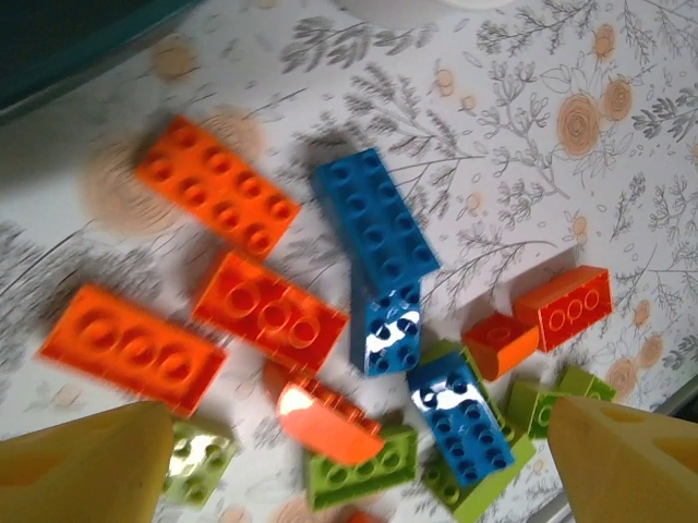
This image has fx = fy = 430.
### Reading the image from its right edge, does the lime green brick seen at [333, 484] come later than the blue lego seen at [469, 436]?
yes

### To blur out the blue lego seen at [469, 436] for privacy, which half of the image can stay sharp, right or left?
left

